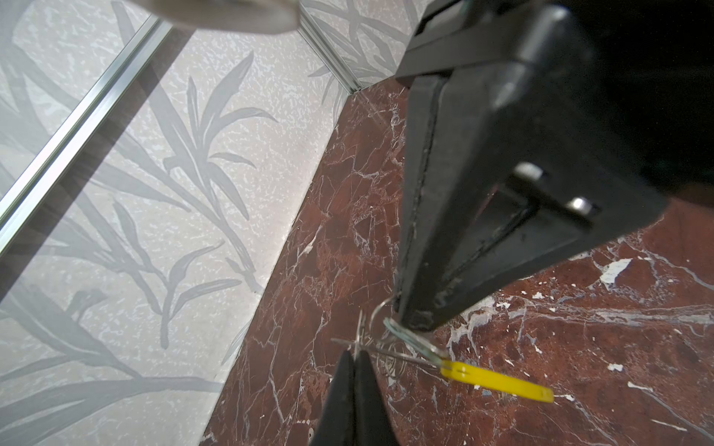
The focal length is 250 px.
Input: Depth of the point at (149, 151) from the viewer?
1. 46.1 centimetres 2. 93.8 centimetres 3. 32.3 centimetres 4. 65.7 centimetres
Output: 1.
Input: I'd like the distance from the camera to the point at (76, 208).
1. 82.3 centimetres 2. 40.1 centimetres 3. 169.1 centimetres
Output: 2.
Input: As seen in the photo, which lies farther from the camera: the point at (164, 107) or the point at (325, 406)?
1. the point at (325, 406) 2. the point at (164, 107)
Output: 2.
Input: Is the separation between the point at (95, 39) and the camera under 20 centimetres?
1. No 2. Yes
Output: 1.
Input: If you stretched a string from the point at (164, 107) straight to the point at (325, 406), how long would it be?
1. 31.0 centimetres 2. 59.3 centimetres
Output: 2.
Input: distance from the point at (76, 208) to the point at (210, 307)?
1. 115.0 centimetres 2. 13.2 centimetres 3. 27.1 centimetres 4. 55.8 centimetres
Output: 3.
